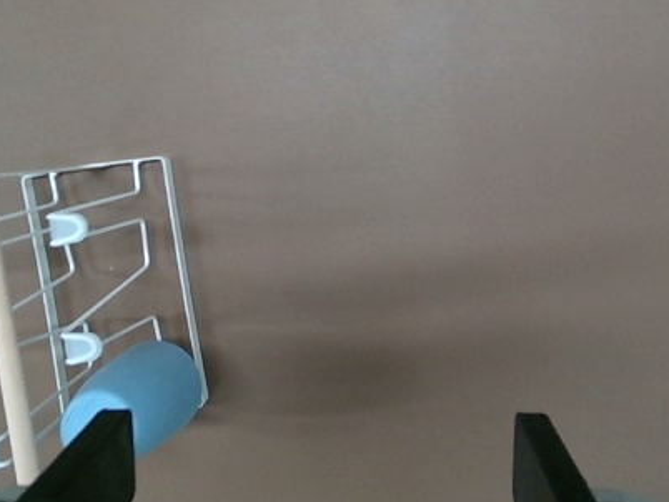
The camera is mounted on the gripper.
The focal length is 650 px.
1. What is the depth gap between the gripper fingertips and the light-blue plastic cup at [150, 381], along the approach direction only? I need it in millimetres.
~304 mm
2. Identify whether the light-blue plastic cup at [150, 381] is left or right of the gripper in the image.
Left
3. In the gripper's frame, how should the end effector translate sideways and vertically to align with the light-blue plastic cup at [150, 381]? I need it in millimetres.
152 mm to the left and 115 mm down
